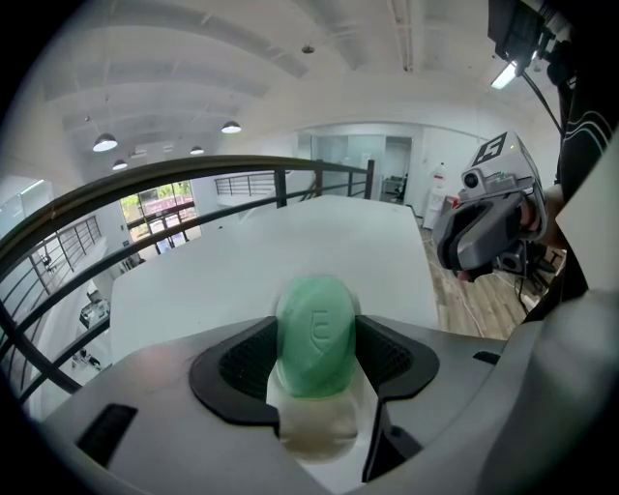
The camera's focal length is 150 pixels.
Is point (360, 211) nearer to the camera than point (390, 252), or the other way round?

point (390, 252)

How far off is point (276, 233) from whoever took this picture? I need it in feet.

about 1.5 feet

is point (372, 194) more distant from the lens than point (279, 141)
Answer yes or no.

yes

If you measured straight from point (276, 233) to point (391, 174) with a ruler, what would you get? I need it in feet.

about 21.7 feet

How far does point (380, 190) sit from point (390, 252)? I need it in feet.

about 19.2 feet

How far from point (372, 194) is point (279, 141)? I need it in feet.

about 13.0 feet

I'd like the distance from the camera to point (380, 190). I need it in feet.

about 17.1 feet

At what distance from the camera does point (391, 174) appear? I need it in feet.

about 17.4 feet

